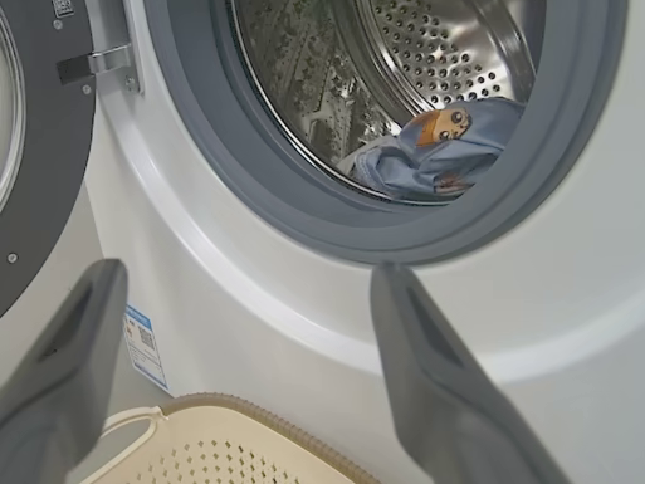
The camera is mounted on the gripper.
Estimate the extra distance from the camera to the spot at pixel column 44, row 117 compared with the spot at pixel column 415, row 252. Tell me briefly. Just about 0.063 m.
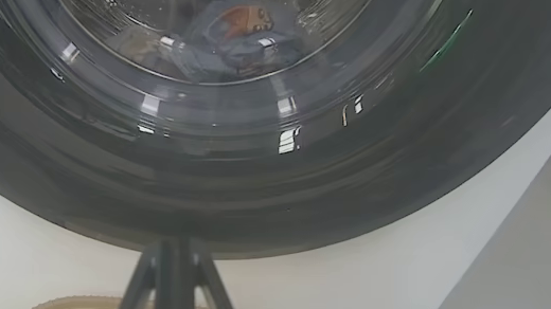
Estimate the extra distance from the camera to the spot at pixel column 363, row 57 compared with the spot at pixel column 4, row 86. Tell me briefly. Just about 0.065 m.
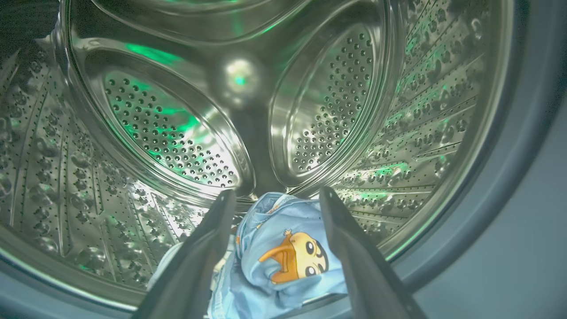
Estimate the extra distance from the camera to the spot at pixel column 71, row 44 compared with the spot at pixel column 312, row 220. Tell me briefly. Just about 0.088 m.
